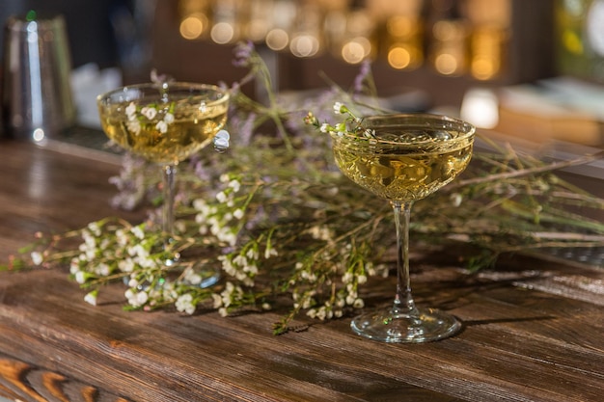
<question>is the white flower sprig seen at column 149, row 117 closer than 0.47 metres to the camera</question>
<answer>nope</answer>
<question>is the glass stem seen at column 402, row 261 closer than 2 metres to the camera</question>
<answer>yep</answer>
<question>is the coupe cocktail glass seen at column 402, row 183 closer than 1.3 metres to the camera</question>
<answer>yep</answer>
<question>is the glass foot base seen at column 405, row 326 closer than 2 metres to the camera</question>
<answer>yep</answer>
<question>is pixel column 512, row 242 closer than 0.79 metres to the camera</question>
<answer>nope</answer>
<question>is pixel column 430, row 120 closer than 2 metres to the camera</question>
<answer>yep</answer>
